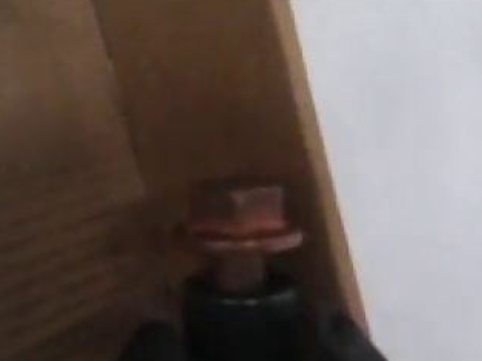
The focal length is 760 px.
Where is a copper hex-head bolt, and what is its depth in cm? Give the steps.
Location: (235, 225)
Edges: (211, 181), (264, 259)
Size in pixels = sqrt((264 - 211)^2 + (259 - 181)^2) = 94 px
Physical size ≈ 1.4 cm
Distance = focal length * physical size / size in pixels = 760 * 1.4 / 94 = 11.3 cm
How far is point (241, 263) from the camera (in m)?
0.11
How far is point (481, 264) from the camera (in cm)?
24.1
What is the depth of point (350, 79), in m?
0.20
